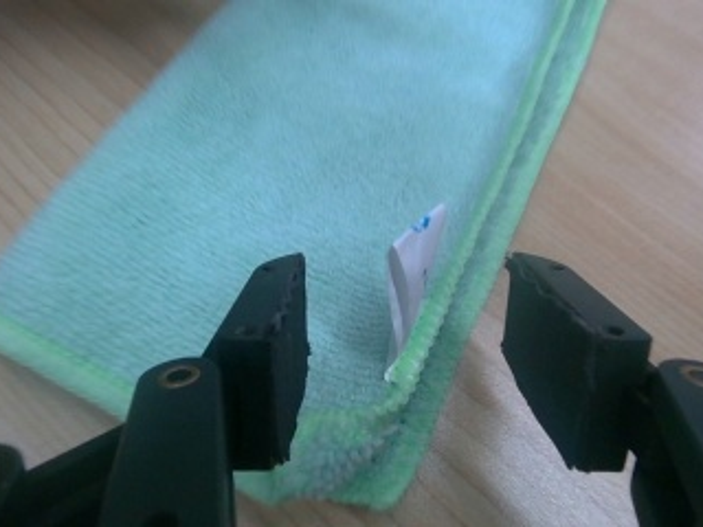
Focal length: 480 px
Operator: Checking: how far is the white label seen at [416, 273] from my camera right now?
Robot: approximately 11.0 centimetres
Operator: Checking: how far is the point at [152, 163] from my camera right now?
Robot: approximately 15.8 centimetres
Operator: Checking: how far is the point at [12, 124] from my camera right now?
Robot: approximately 16.8 centimetres
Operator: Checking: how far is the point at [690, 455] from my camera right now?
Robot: approximately 5.3 centimetres
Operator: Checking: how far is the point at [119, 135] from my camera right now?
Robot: approximately 16.4 centimetres
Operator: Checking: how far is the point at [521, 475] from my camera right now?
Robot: approximately 11.6 centimetres
